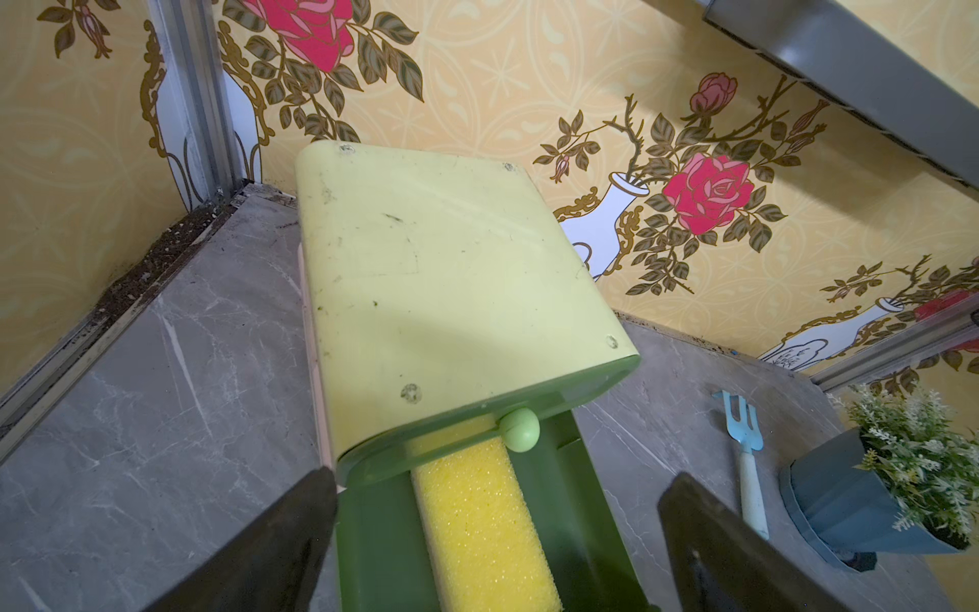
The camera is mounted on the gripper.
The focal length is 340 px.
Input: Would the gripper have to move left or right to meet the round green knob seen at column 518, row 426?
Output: right
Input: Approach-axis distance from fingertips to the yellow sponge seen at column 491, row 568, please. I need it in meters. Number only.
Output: 0.066
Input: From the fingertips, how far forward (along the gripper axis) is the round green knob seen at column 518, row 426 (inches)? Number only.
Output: 3.4
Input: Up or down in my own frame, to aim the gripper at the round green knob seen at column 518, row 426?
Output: down
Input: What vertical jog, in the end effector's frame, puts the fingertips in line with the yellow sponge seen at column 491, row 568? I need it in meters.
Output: down by 0.169
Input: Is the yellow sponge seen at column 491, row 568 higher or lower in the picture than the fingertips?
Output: lower
